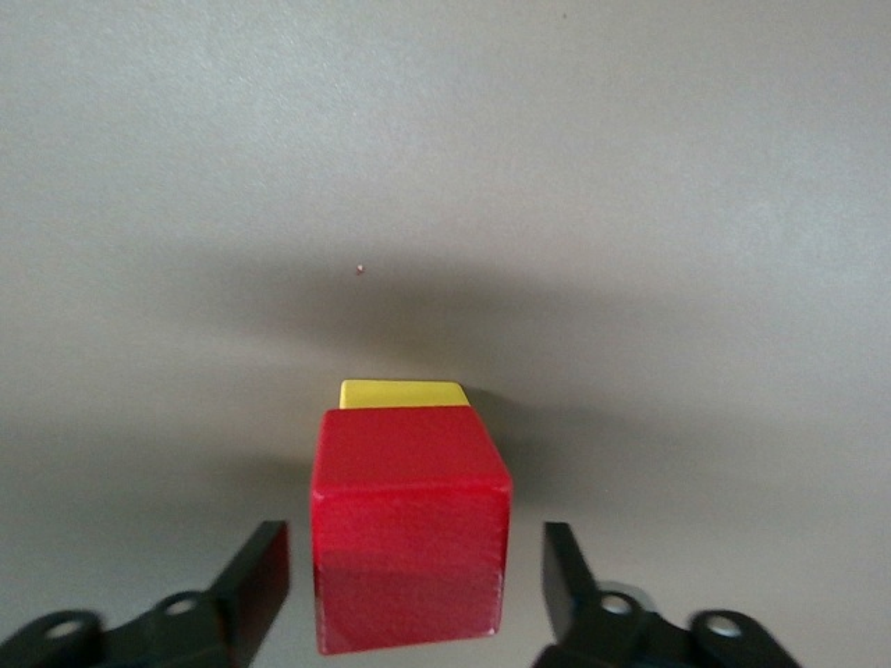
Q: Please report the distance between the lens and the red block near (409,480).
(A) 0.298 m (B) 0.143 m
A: (B)
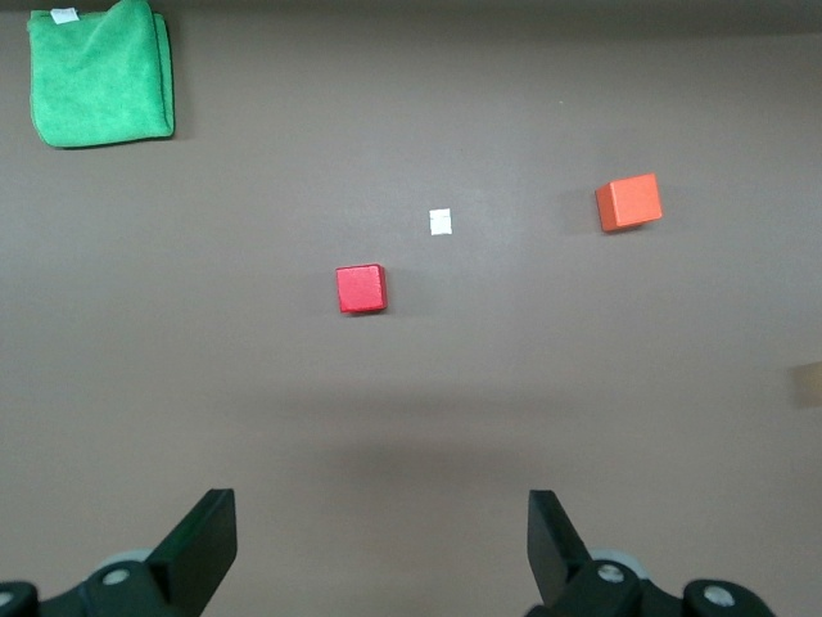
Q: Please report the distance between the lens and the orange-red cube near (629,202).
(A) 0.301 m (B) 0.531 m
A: (B)
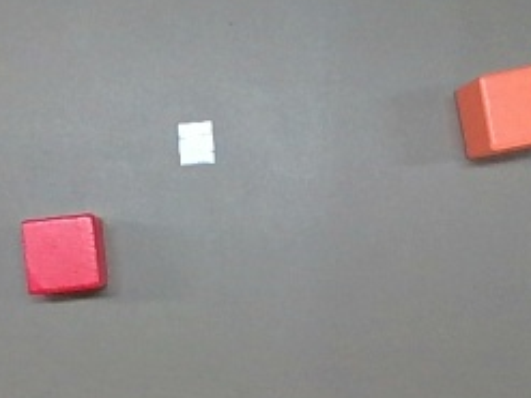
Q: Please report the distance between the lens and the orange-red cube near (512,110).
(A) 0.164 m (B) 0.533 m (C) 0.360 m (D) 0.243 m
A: (B)
